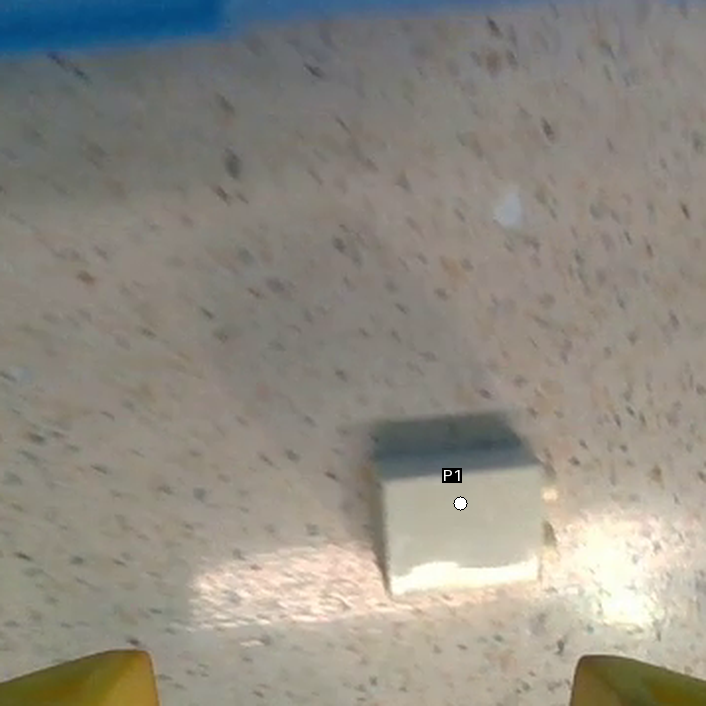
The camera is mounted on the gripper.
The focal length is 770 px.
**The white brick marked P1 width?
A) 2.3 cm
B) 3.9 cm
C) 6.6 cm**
B) 3.9 cm

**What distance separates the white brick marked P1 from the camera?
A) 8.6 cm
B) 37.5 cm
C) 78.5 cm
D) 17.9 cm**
D) 17.9 cm

